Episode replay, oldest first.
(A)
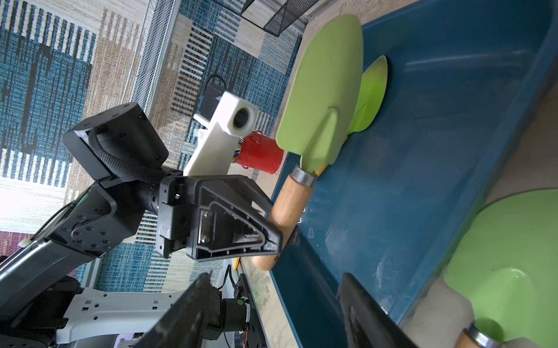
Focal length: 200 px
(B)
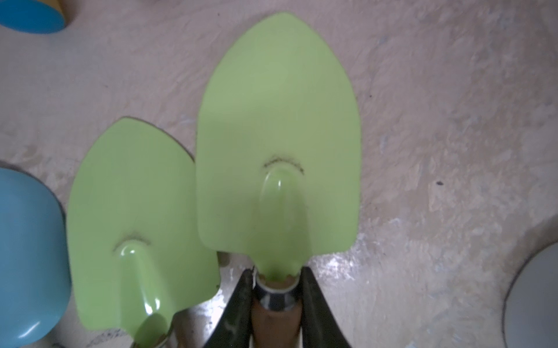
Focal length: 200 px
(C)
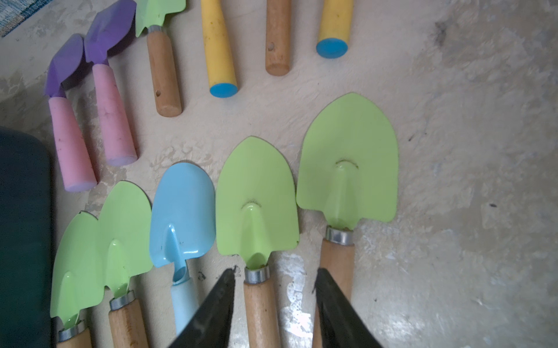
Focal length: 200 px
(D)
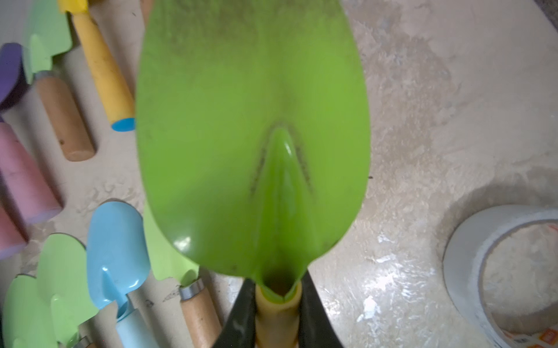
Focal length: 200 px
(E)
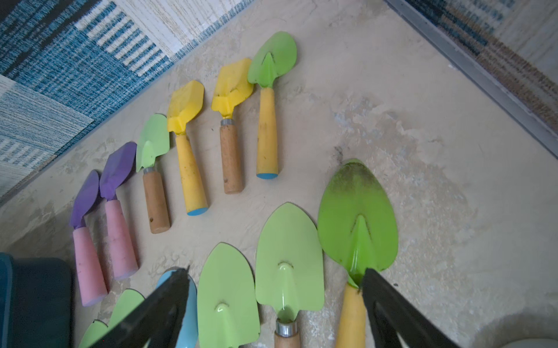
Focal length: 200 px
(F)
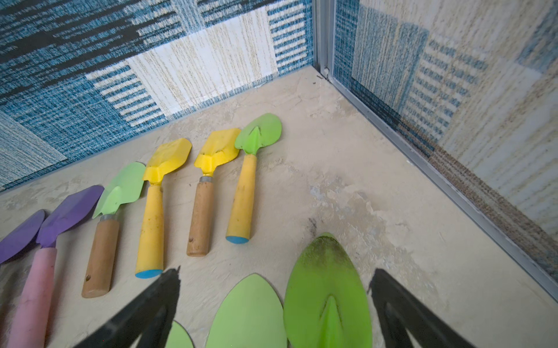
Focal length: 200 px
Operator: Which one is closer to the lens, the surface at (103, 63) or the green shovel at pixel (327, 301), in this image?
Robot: The green shovel at pixel (327, 301) is in front.
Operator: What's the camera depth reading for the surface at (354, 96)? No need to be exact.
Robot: I'd say 39 cm.
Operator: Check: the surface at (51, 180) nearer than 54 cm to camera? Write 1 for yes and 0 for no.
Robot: 1
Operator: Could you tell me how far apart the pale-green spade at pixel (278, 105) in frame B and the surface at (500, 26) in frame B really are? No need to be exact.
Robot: About 14 cm.
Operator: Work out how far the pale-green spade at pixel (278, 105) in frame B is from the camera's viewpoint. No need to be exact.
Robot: Estimated at 9 cm.
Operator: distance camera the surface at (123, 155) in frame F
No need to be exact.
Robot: Roughly 35 cm from the viewpoint.
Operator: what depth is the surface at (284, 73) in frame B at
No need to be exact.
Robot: 9 cm from the camera.
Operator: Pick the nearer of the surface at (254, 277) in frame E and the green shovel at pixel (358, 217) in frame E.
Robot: The green shovel at pixel (358, 217) in frame E is nearer.
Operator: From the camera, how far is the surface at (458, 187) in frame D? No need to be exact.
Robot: Estimated at 15 cm.
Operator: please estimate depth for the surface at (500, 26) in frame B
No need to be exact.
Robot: Its depth is about 11 cm.
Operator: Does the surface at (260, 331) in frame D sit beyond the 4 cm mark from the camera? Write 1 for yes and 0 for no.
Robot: 1
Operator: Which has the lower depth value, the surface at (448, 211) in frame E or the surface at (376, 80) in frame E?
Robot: Should be the surface at (448, 211) in frame E.
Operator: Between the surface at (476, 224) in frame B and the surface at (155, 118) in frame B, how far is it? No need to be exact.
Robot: 19 cm or so.
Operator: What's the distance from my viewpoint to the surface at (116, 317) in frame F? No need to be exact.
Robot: Looks like 7 cm.
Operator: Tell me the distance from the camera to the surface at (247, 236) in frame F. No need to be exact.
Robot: Around 21 cm.
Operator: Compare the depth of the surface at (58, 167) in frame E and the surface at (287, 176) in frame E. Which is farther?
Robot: The surface at (58, 167) in frame E.
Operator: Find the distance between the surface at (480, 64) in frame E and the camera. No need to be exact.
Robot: Maybe 23 cm.
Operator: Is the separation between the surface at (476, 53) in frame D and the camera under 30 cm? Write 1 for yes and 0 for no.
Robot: 1
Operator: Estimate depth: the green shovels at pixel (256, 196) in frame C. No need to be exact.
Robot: The green shovels at pixel (256, 196) in frame C sits about 17 cm away.
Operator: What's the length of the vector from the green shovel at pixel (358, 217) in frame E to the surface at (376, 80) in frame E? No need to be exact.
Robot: Somewhere around 15 cm.
